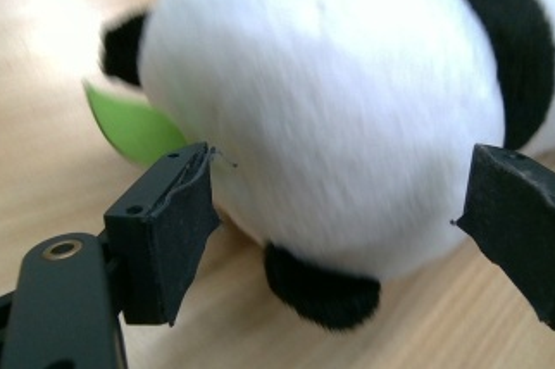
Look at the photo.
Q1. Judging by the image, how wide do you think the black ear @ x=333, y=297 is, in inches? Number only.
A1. 0.7

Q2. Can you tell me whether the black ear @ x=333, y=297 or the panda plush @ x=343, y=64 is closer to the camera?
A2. panda plush

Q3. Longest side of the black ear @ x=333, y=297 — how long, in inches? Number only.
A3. 1.5

